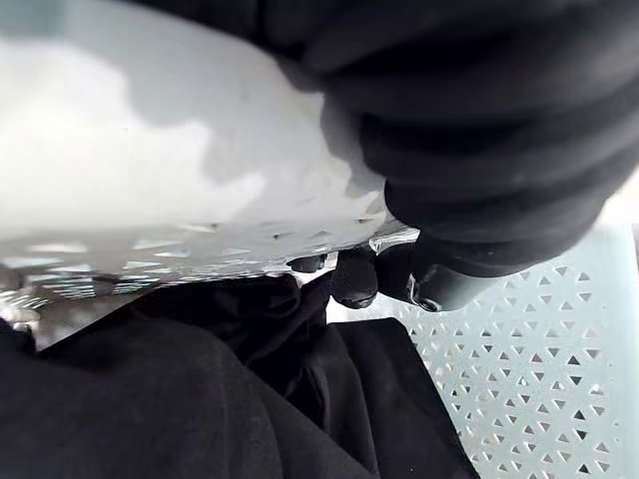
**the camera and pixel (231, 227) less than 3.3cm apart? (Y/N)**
N.

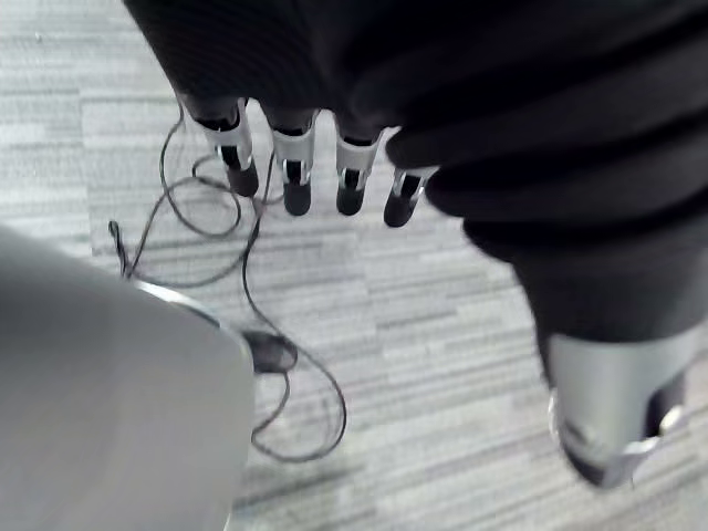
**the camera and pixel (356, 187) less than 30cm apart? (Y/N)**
Y.

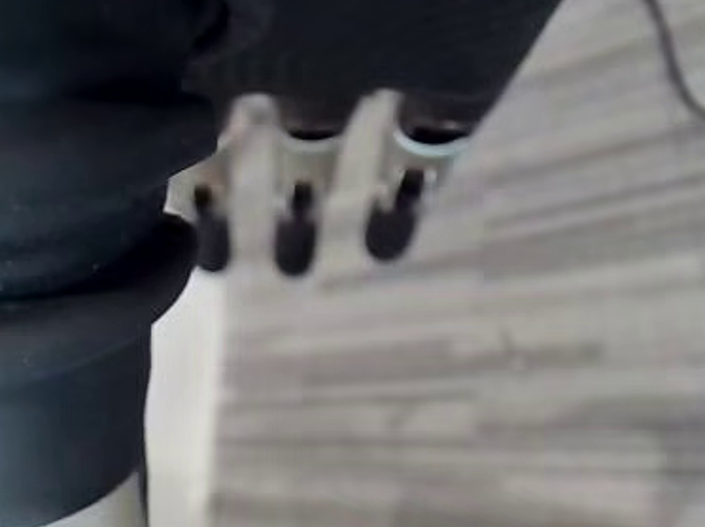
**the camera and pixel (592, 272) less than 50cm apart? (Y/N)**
N.

